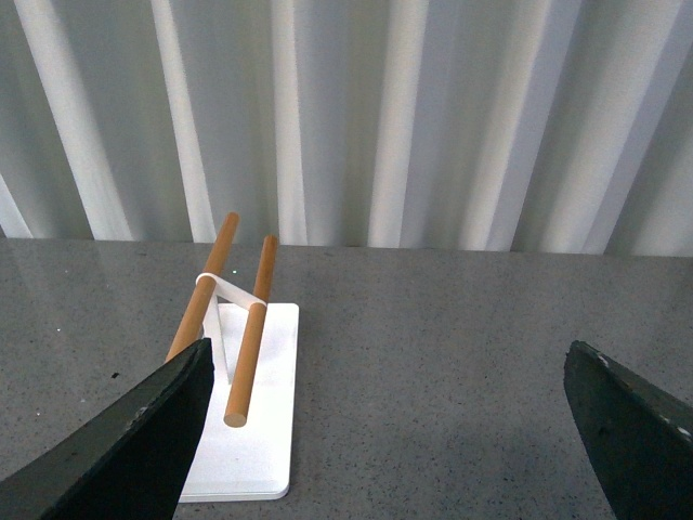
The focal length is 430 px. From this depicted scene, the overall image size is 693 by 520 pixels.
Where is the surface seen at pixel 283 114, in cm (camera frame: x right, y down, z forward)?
(-8.4, -20.4, 57.7)

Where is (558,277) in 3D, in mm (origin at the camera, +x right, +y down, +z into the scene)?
(319, 17, 648)

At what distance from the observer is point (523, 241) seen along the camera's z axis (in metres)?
0.74

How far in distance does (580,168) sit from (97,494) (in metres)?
0.72

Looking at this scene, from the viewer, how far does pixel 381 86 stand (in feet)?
1.87

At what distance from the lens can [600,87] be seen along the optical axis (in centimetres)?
58.2

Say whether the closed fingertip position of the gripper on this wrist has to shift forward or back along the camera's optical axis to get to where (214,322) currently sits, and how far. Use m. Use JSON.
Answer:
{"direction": "forward", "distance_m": 0.284}

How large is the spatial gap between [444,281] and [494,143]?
211 millimetres

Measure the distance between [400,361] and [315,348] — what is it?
0.316 ft

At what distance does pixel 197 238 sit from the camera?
69.1 centimetres

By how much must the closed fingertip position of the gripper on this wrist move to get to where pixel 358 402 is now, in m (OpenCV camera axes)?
(0.004, 0.114, 0.328)

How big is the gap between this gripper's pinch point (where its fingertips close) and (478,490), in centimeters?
32.0

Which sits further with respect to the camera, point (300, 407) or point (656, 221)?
point (656, 221)

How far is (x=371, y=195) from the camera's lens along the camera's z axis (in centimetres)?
66.4

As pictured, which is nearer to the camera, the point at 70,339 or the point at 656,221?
the point at 70,339

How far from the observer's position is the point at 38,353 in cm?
46.6

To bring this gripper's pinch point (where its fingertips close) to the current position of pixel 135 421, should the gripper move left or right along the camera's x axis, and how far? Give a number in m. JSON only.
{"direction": "left", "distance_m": 0.043}

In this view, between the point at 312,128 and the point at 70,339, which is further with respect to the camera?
the point at 312,128

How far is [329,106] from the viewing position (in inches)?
22.81

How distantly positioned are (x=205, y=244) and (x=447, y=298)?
38.2 centimetres

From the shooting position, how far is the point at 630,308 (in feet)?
1.93

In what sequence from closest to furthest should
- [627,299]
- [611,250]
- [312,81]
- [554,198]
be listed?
[312,81], [627,299], [554,198], [611,250]

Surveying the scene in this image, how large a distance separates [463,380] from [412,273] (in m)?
0.21

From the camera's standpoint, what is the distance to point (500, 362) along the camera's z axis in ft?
1.60

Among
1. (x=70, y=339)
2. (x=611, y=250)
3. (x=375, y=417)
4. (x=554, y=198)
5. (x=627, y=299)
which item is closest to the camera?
(x=375, y=417)

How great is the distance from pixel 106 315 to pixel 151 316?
0.05 m

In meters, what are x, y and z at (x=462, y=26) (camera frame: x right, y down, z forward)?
(0.146, -0.300, 0.535)
